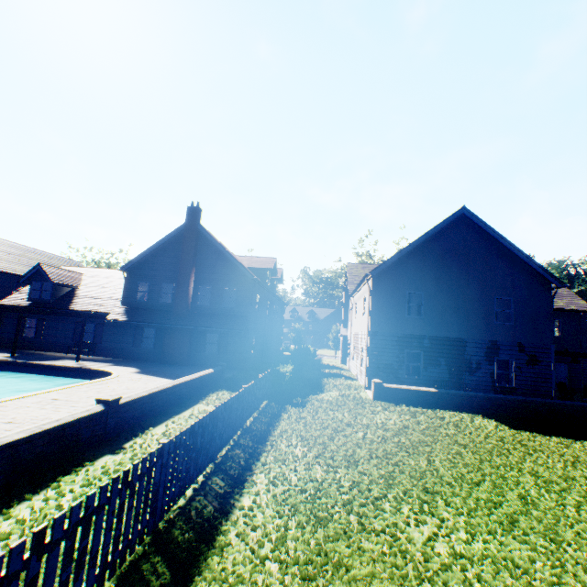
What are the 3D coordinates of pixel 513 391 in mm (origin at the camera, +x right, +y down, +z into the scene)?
(12326, 5481, 16469)

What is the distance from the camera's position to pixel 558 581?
4.02 m

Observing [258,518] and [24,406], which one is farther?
[24,406]

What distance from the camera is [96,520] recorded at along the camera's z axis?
3207mm

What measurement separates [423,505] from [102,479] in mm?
6231

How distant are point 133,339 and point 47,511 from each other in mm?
19817

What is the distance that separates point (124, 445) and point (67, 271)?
2535cm

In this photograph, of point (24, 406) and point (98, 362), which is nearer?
point (24, 406)

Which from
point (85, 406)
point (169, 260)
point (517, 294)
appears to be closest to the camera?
point (85, 406)

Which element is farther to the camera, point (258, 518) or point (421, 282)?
point (421, 282)

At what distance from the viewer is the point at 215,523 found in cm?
468

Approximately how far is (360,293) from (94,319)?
20916 millimetres

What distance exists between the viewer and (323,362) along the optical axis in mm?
30406

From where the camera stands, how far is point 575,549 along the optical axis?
4.72 metres

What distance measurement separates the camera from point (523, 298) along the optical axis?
17078mm

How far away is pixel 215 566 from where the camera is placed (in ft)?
12.4

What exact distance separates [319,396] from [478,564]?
35.6 feet

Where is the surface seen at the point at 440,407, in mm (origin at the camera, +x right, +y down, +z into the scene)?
(7194, 5581, 14344)

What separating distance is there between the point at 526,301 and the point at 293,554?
62.2 ft

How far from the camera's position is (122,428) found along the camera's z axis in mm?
8281

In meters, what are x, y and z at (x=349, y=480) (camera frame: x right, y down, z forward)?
(1.23, 4.08, 6.41)

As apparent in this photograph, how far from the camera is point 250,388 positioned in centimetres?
998

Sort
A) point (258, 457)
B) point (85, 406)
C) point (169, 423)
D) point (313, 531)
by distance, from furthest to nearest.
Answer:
point (85, 406) > point (169, 423) > point (258, 457) > point (313, 531)
